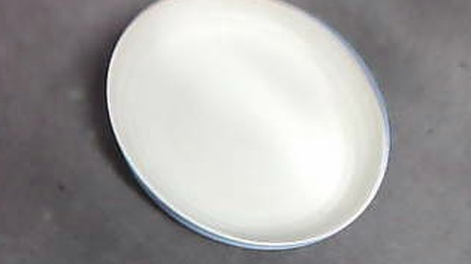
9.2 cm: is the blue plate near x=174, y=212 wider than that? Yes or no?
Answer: yes
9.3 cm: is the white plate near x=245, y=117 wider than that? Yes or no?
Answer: yes
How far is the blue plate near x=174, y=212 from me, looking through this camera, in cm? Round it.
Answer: About 44 cm from the camera.
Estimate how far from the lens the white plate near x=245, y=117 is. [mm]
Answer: Maybe 501 mm.
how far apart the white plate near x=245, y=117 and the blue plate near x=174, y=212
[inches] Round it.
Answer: The distance is about 4 in.
